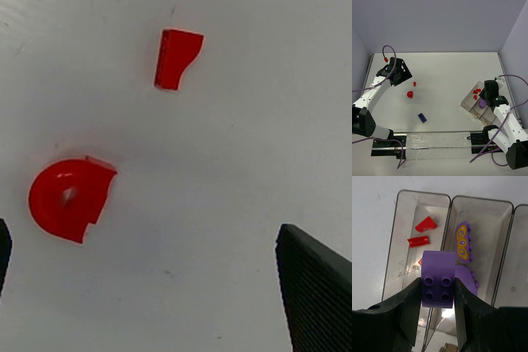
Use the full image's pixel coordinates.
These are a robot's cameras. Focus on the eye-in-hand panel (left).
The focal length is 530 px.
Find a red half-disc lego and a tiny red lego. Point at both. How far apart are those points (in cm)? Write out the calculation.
Red half-disc lego: at (69, 198), depth ≈ 28.6 cm
Tiny red lego: at (176, 57), depth ≈ 28.2 cm
Gap in the image plane ≈ 9.5 cm
Depth gap = 28.6 - 28.2 = 0.4 cm
Total distance = √(gap in the image plane² + depth gap²) = √(9.5² + 0.4²) = 9.5 cm
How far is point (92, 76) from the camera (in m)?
0.286
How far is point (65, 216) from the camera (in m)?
0.289
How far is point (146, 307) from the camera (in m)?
0.328
